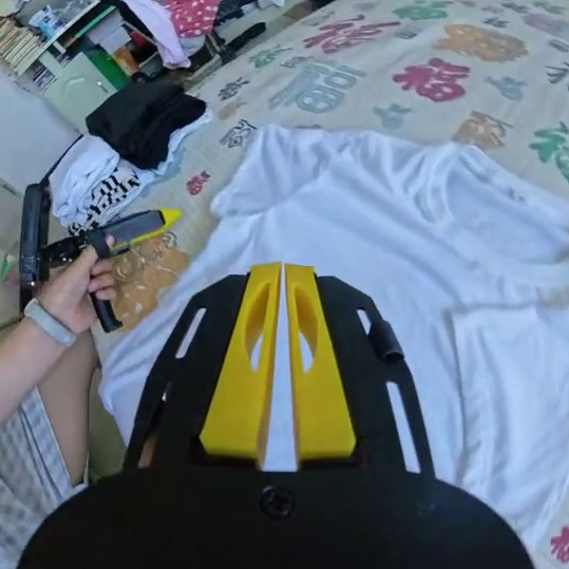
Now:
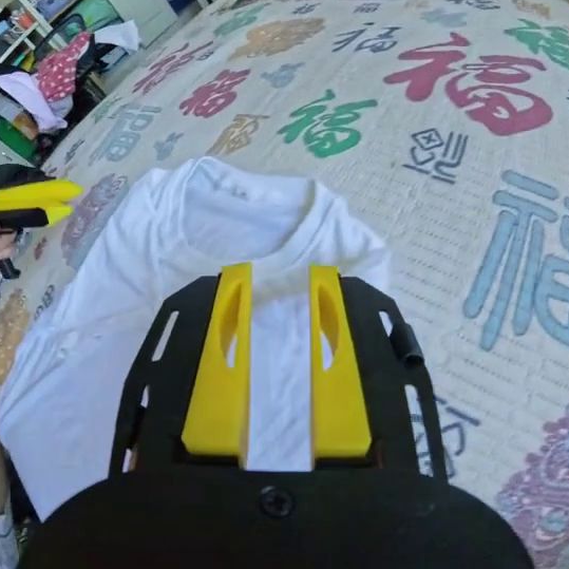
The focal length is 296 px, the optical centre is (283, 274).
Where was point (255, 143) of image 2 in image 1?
[509, 148]
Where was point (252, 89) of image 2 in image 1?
[481, 90]
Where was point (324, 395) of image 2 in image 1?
moved
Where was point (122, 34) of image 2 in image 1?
out of view
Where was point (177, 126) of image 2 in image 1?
[398, 99]
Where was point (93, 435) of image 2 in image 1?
hidden
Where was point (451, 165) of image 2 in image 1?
out of view
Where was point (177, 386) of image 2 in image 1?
on the gripper
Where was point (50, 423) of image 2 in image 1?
hidden
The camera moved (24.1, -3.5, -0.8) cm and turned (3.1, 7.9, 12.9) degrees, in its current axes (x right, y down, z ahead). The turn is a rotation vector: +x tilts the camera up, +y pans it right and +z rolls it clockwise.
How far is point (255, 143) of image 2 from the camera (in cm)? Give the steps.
Same point in image 1: (509, 148)
Lens distortion: too large to triangulate
Depth ≈ 35.1 cm
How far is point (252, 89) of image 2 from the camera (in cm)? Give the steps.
Same point in image 1: (481, 90)
Lens distortion: too large to triangulate
Depth ≈ 41.3 cm
